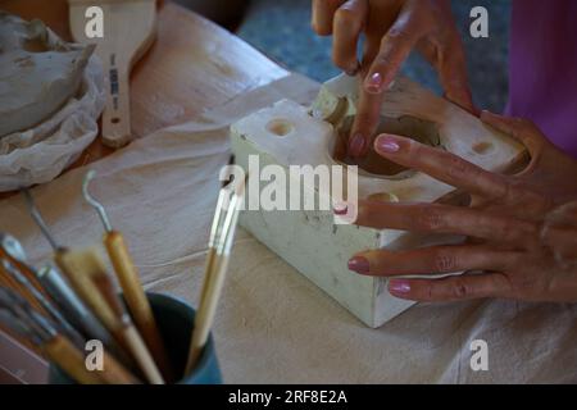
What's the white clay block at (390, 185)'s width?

16 centimetres, roughly.

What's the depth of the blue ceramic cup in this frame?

Approximately 65 centimetres.

